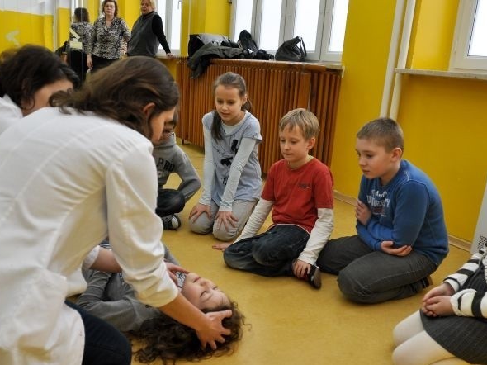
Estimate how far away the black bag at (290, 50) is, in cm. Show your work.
Edges: (274, 54), (306, 54)
True size ≈ 27.4 cm
Size in the image = 306 − 274 = 32 px
Focal length ≈ 480 px
Depth = focal length × true size / size in the image = 480 × 27.4 / 32 = 411.0 cm
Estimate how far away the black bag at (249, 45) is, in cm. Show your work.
Edges: (239, 33), (257, 51)
True size ≈ 25.3 cm
Size in the image = √((257 − 239)² + (51 − 33)²) = 25 px
Depth = focal length × true size / size in the image = 480 × 25.3 / 25 = 485.8 cm
